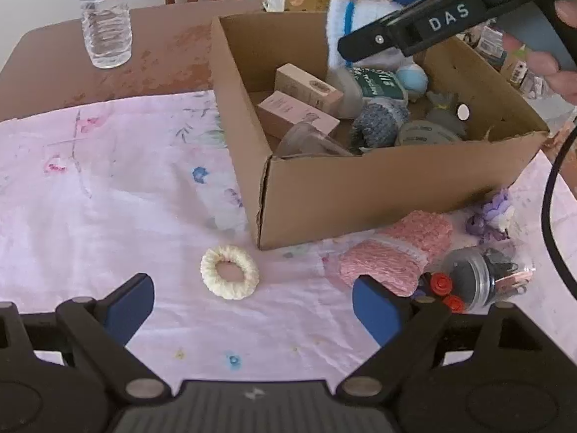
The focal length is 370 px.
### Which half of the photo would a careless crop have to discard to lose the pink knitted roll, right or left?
Right.

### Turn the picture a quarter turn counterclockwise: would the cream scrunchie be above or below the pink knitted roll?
Below.

